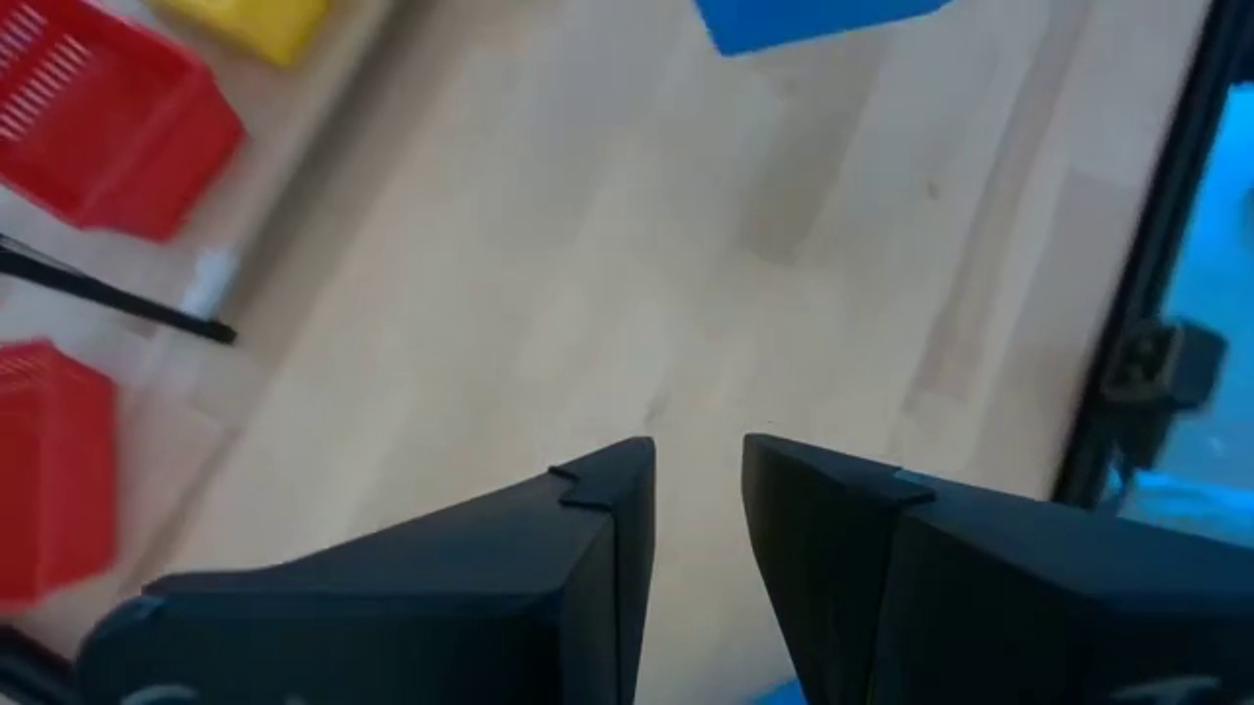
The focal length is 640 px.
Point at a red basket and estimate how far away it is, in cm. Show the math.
Position in the image: (59, 467)
Opposite edges: (57, 351), (57, 586)
Apparent size = 586 - 351 = 235 px
True size ~ 14.0 cm
Distance from the camera = focal length * true size / apparent size = 640 * 14.0 / 235 = 38.1 cm
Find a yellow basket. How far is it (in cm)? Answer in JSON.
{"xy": [277, 32], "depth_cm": 39.7}
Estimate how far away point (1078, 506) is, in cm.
37.4
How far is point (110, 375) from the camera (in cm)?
42.7
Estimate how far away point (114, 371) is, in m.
0.427
